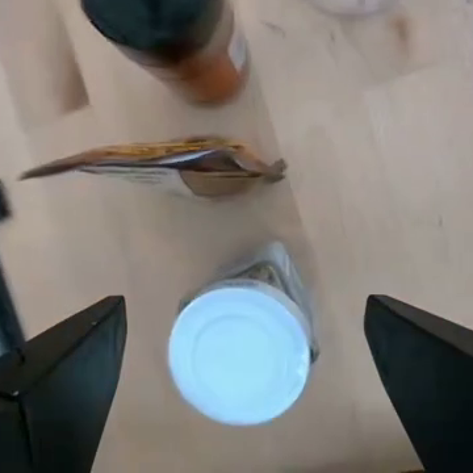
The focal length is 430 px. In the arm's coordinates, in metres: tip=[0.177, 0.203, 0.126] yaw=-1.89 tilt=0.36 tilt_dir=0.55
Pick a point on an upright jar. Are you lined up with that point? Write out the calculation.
Upright jar: at (239, 354)
Going straight down, the gripper lands at: (257, 291)
Error right in the picture: about -0.005 m
Error up in the picture: about -0.021 m
Picture right, in the arm's axes = (cos(yaw), sin(yaw)) = (cos(-1.89), sin(-1.89)) = (-0.314, -0.949)
Picture up, in the arm's axes = (-sin(yaw), cos(yaw)) = (0.949, -0.314)
Move = error right * picture right + error up * picture up = -0.005 * (-0.314, -0.949) + (-0.021) * (0.949, -0.314) = (-0.018, 0.011) m
Goal = tip + move = (0.177, 0.203) + (-0.018, 0.011) = (0.159, 0.214) m
Distance to move = sqrt((-0.018)^2 + 0.011^2) = 0.021 m
Lined up (within 0.02 m)? 0.021 >= 0.02, so no
